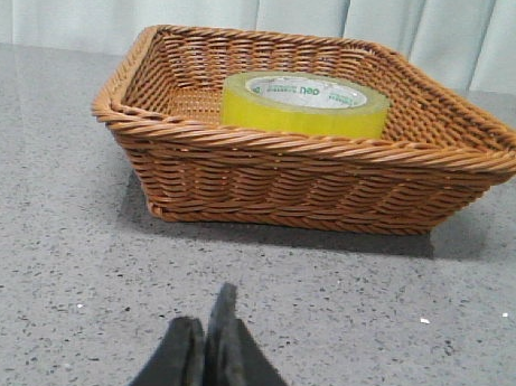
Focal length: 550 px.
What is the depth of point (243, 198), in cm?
30.2
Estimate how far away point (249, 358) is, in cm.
9.7
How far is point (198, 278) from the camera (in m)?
0.271
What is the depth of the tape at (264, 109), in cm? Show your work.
Physical span ~ 10.3 cm
Edges: (222, 95), (386, 111)
Apparent span = sqrt((386 - 222)**2 + (111 - 95)**2) = 165 px
Distance = focal length * physical span / apparent span = 550 * 10.3 / 165 = 34.3 cm
